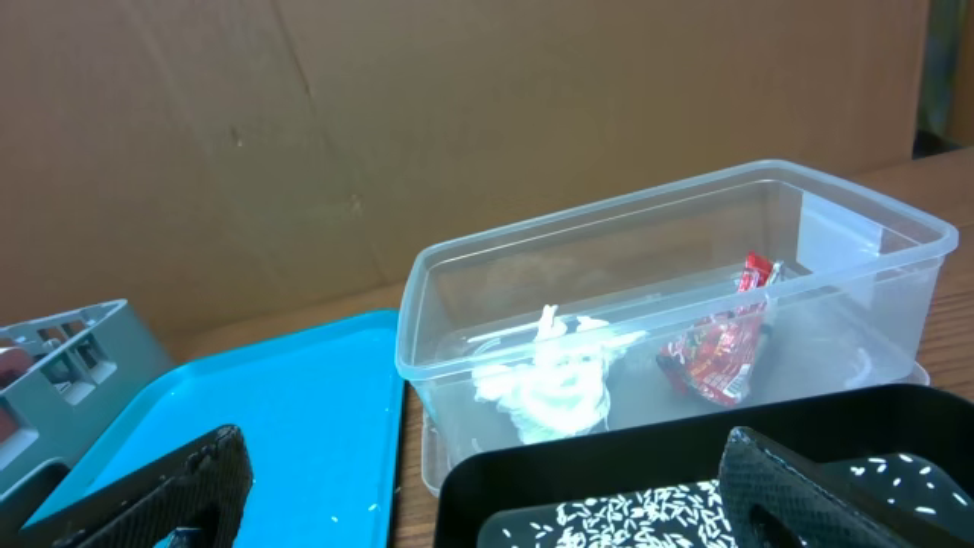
left/right shift for the red snack wrapper at (705, 363):
Right by 0.13 m.
